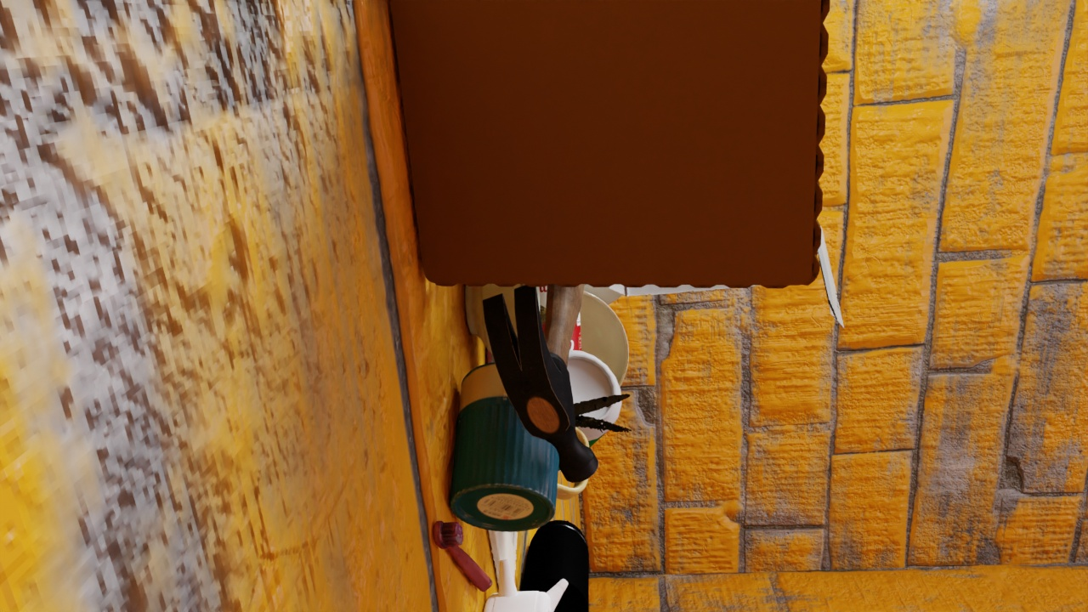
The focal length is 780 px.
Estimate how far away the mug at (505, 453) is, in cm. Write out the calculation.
Edges: (494, 364), (482, 528)
Real span across the line of sight ≈ 12.8 cm
Span in pixels = √((494 − 482)² + (528 − 364)²) = 164 px
Depth = focal length × real span / span in pixels = 780 × 12.8 / 164 = 60.9 cm
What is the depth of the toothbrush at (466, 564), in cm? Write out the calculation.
Edges: (442, 521), (482, 591)
Real span across the line of sight ≈ 6.1 cm
Span in pixels = √((482 − 442)² + (591 − 521)²) = 81 px
Depth = focal length × real span / span in pixels = 780 × 6.1 / 81 = 58.7 cm
